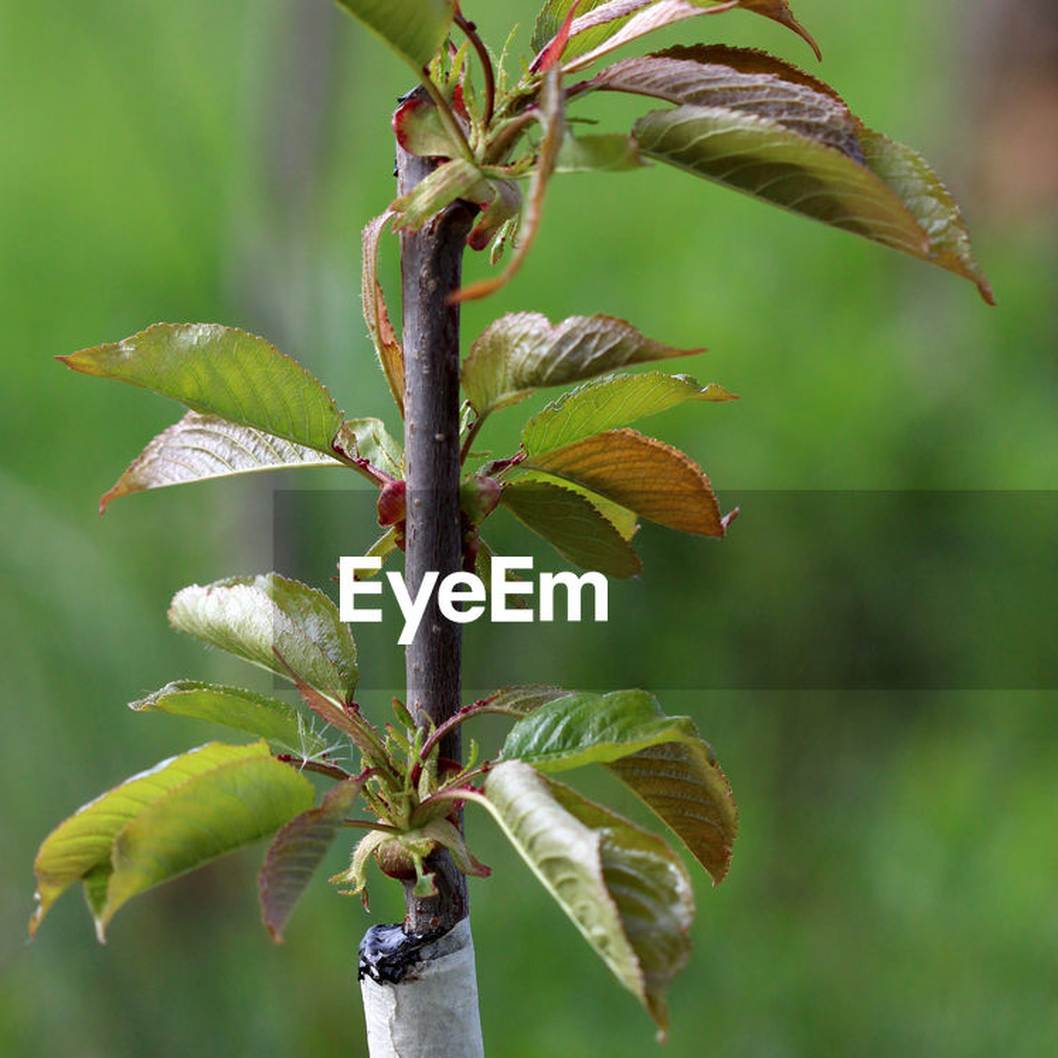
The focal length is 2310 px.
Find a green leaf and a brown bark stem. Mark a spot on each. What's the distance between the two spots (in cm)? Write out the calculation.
Green leaf: pixel (806, 121), depth: about 41.0 cm
Brown bark stem: pixel (431, 693), depth: about 44.2 cm
Offset in the image plane: about 12.3 cm
Depth offset = 44.2 - 41.0 = 3.2 cm
Distance = sqrt(offset in the image plane^2 + depth offset^2) = sqrt(12.3^2 + 3.2^2) = 12.7 cm
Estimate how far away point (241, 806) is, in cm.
43.3
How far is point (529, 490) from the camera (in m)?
0.457
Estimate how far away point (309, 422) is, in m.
0.451
